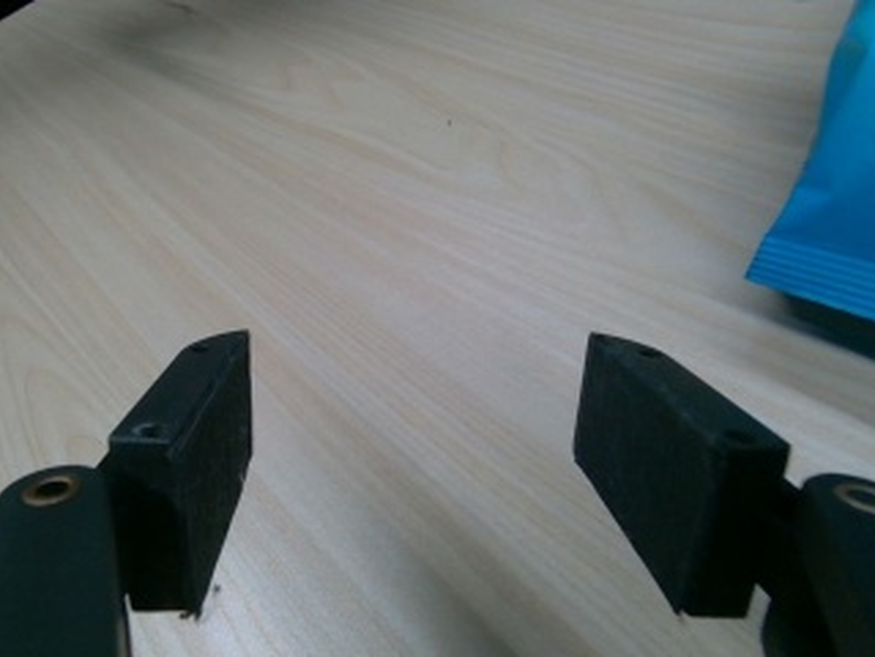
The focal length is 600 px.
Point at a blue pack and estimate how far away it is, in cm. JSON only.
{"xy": [846, 253], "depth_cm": 12.8}
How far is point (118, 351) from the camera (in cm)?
21.1
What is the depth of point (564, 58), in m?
0.245
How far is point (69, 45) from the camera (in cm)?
40.8
